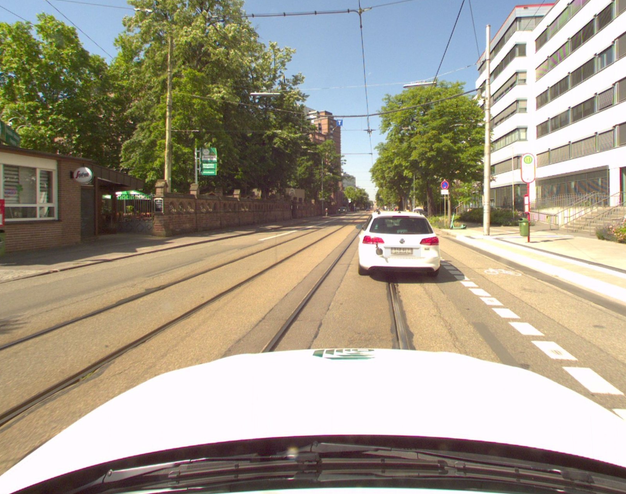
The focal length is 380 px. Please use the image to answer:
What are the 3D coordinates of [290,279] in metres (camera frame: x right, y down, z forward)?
(-0.43, 0.66, 8.16)

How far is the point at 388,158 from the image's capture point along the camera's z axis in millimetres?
37878

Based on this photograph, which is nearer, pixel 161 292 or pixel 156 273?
pixel 161 292

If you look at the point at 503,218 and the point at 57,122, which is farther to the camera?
the point at 57,122

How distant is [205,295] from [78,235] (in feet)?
38.3

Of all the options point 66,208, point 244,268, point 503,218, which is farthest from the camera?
point 503,218

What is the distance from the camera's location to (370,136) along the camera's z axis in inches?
798

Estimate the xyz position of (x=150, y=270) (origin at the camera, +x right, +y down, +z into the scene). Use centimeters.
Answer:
(-406, 53, 993)

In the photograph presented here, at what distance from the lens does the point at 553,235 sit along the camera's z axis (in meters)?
17.5

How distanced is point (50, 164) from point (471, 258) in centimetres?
1528

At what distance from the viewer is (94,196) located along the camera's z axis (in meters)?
16.9

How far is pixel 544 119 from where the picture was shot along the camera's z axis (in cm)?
3597

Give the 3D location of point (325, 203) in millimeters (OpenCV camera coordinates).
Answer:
(2856, -9095, 78397)

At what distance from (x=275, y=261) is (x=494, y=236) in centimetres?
1217

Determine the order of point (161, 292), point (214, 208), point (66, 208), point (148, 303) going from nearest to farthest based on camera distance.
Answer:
point (148, 303), point (161, 292), point (66, 208), point (214, 208)

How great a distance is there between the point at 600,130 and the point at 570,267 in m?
26.0

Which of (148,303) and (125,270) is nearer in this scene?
(148,303)

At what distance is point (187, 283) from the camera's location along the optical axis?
26.4ft

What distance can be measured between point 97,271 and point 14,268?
2414 mm

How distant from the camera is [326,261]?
10.8 meters

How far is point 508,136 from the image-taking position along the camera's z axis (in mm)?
42306

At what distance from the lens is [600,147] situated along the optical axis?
1066 inches

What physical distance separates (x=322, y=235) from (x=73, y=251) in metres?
11.6
